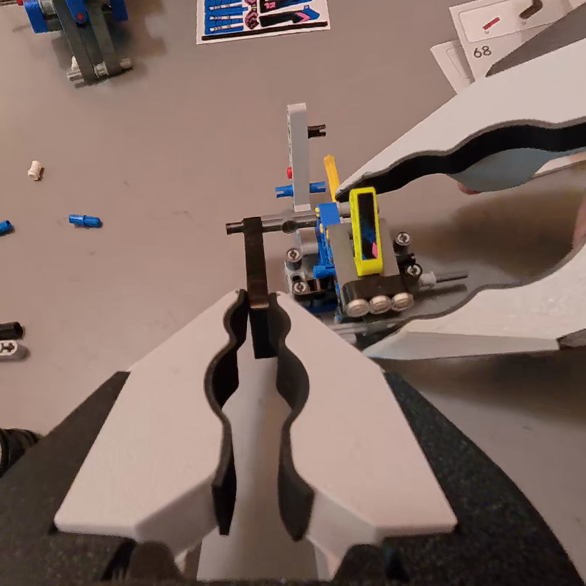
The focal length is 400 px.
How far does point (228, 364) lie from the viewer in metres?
0.101

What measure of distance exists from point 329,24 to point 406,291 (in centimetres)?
21.0

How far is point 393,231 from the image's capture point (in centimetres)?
21.3

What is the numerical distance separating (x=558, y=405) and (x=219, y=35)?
0.282m

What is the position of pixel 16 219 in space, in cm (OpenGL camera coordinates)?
(-15.4, 3.9, -21.8)

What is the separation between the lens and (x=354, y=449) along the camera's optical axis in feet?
0.247

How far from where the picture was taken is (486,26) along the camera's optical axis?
254 millimetres

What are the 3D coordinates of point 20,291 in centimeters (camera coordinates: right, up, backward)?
(-14.2, 0.0, -19.9)

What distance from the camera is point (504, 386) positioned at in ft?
0.588

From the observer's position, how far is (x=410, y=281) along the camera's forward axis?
0.175 m

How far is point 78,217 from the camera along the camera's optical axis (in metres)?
0.211

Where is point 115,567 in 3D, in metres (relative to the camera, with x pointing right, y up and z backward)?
(-0.026, -0.041, -0.053)

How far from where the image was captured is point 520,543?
0.061 meters

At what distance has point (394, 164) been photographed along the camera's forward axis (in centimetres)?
16.1
